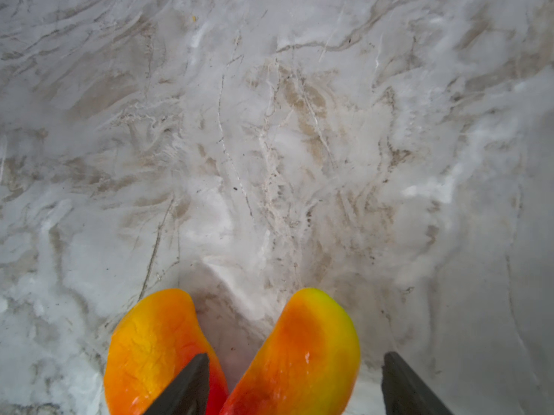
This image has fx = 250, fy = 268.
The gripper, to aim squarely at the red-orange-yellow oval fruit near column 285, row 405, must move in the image down.
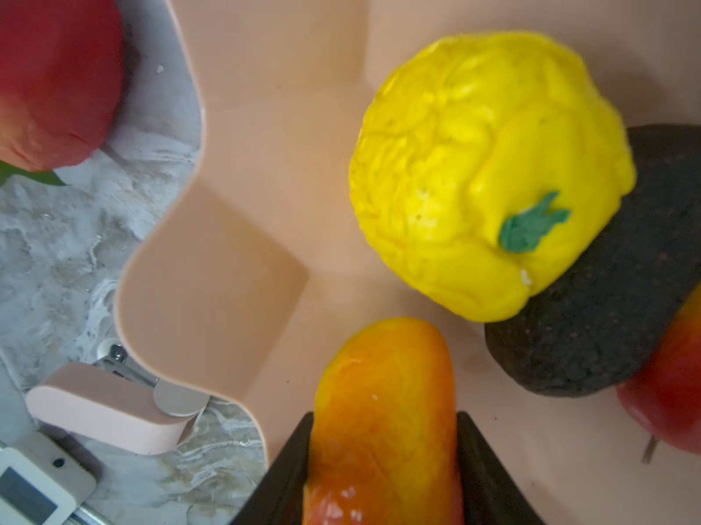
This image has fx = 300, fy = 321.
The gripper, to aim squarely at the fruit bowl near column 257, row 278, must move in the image up.
